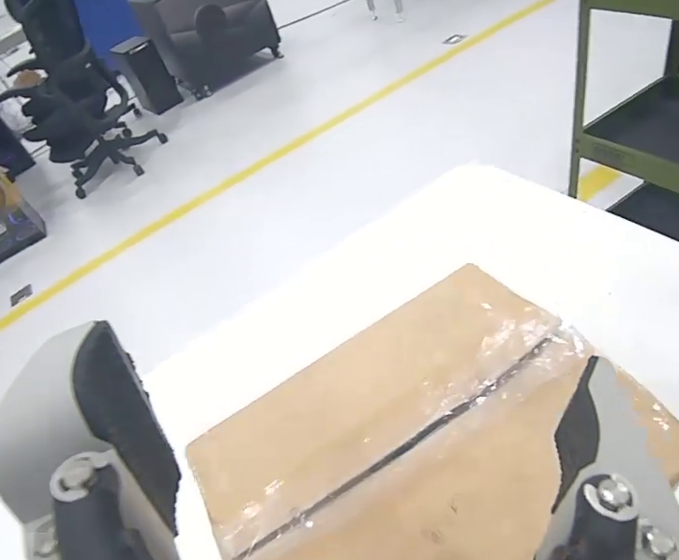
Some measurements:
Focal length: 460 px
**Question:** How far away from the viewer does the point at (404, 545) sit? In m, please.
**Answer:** about 0.271 meters

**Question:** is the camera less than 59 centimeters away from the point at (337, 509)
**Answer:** yes

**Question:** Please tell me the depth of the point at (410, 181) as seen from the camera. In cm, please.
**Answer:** about 206.6 centimeters

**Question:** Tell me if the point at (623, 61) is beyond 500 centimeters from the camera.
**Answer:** no

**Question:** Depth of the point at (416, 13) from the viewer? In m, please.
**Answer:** about 3.732 meters

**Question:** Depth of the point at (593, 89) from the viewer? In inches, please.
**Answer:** about 88.2 inches

